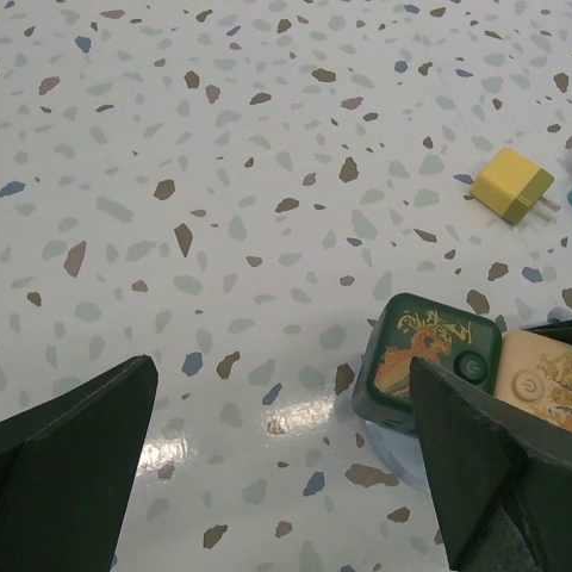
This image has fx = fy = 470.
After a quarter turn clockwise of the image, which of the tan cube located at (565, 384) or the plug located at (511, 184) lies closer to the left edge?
the tan cube
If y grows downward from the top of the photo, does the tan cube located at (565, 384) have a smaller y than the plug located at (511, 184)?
no
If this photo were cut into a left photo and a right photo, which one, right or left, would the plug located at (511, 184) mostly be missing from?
left
